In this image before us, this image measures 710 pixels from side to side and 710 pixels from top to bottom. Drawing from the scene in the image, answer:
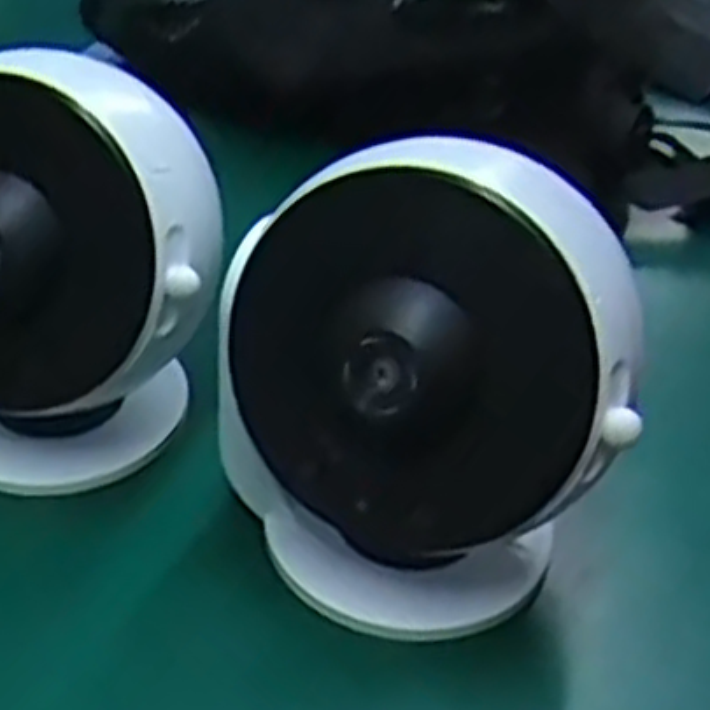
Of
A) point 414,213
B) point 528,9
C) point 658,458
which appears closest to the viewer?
point 414,213

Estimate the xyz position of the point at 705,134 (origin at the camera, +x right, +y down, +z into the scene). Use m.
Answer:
(0.159, -0.100, 0.537)

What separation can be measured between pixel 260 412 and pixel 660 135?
308mm

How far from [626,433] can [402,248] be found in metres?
0.07

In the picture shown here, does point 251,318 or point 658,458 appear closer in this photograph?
point 251,318

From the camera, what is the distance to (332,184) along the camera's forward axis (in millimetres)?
292

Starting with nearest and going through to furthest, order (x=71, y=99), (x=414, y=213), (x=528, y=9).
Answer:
1. (x=414, y=213)
2. (x=71, y=99)
3. (x=528, y=9)

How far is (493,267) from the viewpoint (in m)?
0.28

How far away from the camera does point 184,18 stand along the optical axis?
589 millimetres

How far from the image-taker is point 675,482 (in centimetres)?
38.9

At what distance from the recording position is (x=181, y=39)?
591 mm

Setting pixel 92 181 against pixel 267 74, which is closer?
pixel 92 181

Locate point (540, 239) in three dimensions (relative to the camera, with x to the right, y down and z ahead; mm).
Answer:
(43, -27, 275)

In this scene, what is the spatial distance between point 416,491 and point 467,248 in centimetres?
6.3

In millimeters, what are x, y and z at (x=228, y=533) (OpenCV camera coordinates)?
(-38, 54, 354)

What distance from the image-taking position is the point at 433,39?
552mm

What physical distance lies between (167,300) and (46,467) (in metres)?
0.08

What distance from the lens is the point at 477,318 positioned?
0.918 ft

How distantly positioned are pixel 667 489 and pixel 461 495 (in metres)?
0.12

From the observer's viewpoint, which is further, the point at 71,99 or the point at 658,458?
the point at 658,458

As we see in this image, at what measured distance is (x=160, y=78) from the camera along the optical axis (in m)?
0.59

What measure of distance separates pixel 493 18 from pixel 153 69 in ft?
0.58

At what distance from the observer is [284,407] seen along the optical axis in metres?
0.31
